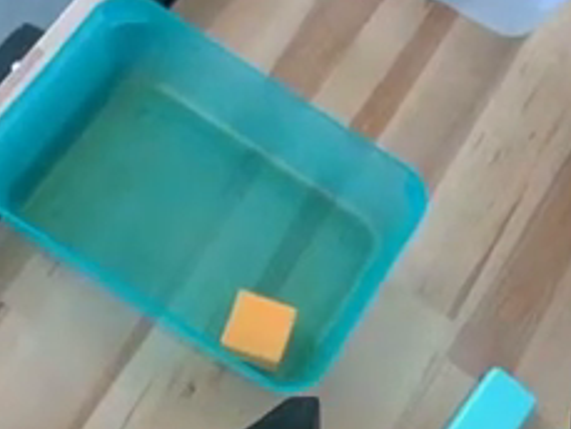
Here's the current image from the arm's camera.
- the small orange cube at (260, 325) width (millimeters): 29
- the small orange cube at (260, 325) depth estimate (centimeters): 40
